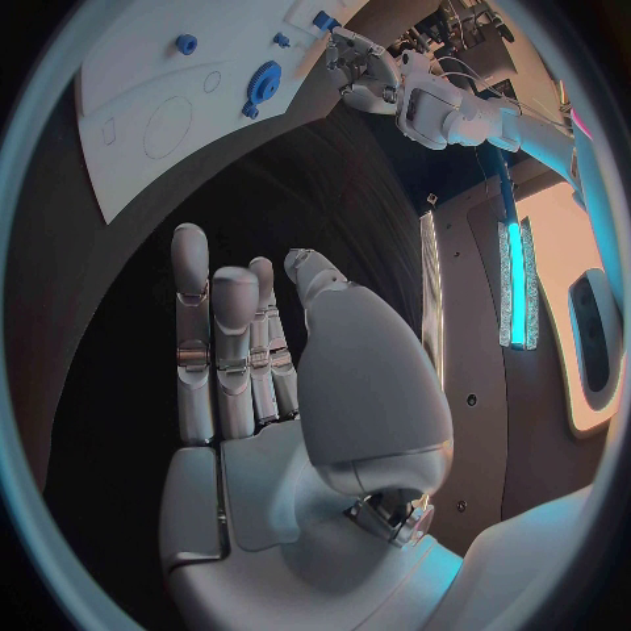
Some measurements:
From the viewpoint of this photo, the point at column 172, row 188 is 0.19 meters away.
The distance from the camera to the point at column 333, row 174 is 1.11 meters.
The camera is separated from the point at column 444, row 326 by 1.46 meters.
